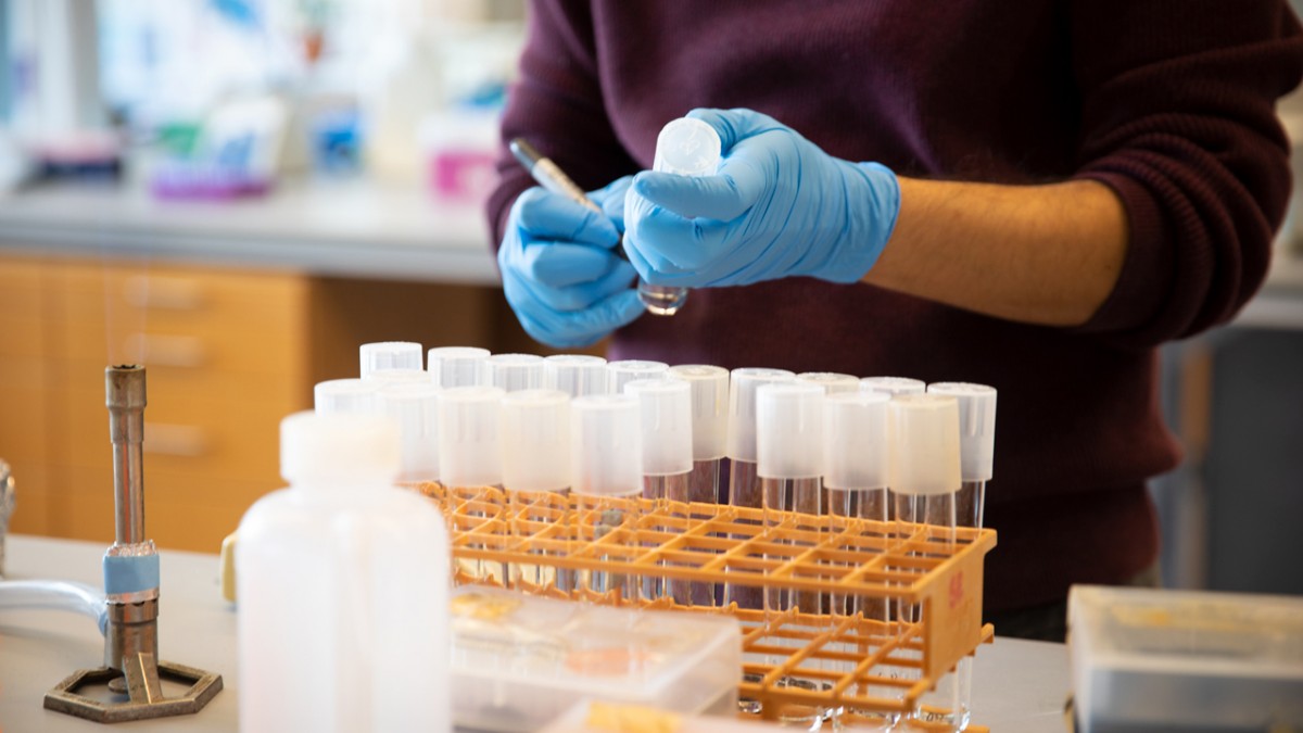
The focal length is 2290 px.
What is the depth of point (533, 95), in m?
1.456
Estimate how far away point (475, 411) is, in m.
0.982
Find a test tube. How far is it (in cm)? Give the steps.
Pixel: (925, 506)
Opposite edges: (920, 394), (938, 722)
Size in the image = √((938 − 920)² + (722 − 394)²) = 328 px
Actual size ≈ 14.1 cm
Distance = focal length × actual size ÷ size in the image = 2290 × 14.1 ÷ 328 = 98.4 cm
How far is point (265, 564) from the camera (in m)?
0.856
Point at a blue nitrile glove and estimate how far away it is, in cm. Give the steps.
Pixel: (760, 212)
Opposite edges: (630, 222), (898, 201)
Size in the image = √((898 − 630)² + (222 − 201)²) = 269 px
Actual size ≈ 12.8 cm
Distance = focal length × actual size ÷ size in the image = 2290 × 12.8 ÷ 269 = 109.0 cm
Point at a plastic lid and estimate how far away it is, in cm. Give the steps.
Pixel: (338, 449)
Opposite edges: (280, 447), (399, 450)
Size in the image = √((399 − 280)² + (450 − 447)²) = 119 px
Actual size ≈ 4.4 cm
Distance = focal length × actual size ÷ size in the image = 2290 × 4.4 ÷ 119 = 84.7 cm
